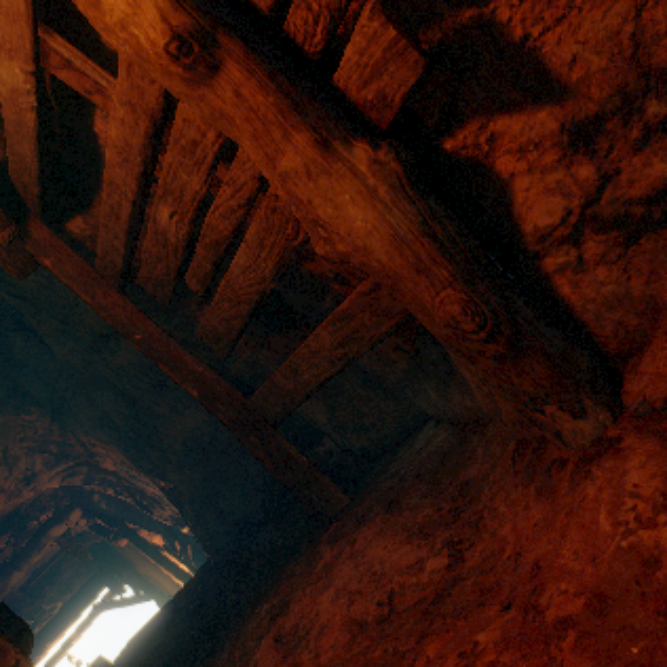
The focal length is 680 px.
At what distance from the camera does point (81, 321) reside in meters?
6.69

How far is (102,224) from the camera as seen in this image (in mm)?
3903

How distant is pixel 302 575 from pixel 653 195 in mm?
2694

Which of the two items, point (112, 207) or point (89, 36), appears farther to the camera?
point (112, 207)

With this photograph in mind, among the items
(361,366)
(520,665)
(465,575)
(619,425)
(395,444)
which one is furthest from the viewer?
(395,444)

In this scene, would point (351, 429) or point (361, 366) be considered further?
point (351, 429)

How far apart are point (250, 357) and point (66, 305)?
8.06 ft

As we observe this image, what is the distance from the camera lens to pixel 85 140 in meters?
4.10

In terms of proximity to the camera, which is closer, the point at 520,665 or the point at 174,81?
the point at 520,665

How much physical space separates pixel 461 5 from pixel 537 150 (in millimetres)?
483

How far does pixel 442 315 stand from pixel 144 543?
11.3 metres

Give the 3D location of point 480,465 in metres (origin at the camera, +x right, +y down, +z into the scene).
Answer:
(0.68, 0.63, 3.15)

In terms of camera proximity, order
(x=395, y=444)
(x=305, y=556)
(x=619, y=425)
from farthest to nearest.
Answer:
(x=395, y=444) > (x=305, y=556) > (x=619, y=425)

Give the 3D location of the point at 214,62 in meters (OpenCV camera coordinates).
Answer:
(-0.36, -0.81, 2.09)

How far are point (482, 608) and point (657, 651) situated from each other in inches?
32.6

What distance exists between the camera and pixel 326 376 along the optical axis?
11.6 feet

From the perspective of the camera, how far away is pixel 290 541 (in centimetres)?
538

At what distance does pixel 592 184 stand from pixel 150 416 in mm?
6144

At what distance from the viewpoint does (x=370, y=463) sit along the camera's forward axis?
536 cm

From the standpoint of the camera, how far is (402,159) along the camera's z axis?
2.10 metres

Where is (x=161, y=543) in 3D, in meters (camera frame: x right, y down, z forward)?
(-3.29, 4.03, 12.47)

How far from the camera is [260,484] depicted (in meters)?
6.99

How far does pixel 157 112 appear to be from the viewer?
9.37ft
